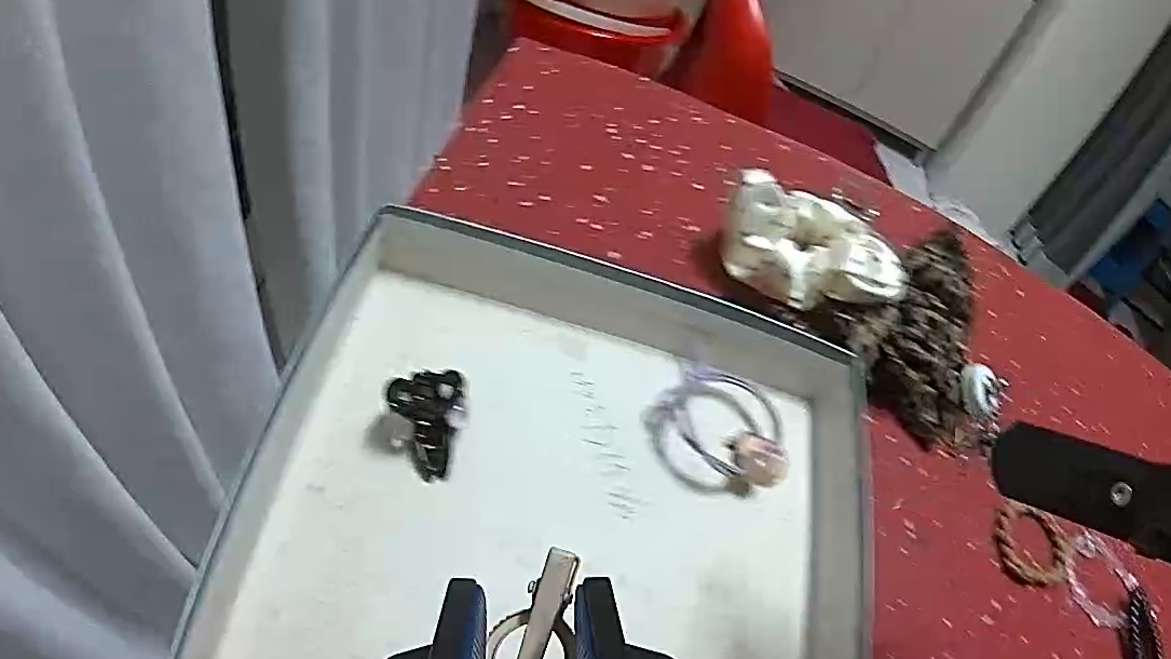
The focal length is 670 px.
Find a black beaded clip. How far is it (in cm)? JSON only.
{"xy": [424, 403], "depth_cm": 22.1}
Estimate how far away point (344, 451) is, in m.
0.233
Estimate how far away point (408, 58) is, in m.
0.687
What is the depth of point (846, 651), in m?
0.204
